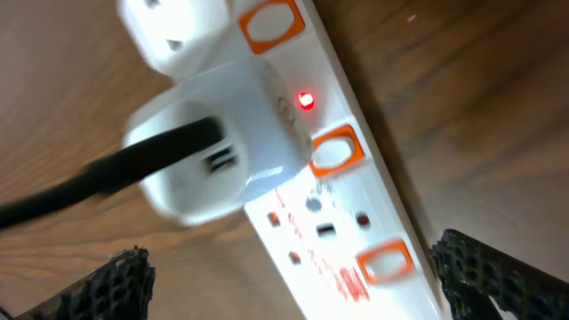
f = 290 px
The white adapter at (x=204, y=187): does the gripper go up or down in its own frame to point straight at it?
Up

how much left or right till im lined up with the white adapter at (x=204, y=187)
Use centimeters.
Left by 2.6 centimeters

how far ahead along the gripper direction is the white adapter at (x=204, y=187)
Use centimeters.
Approx. 1.4 centimeters

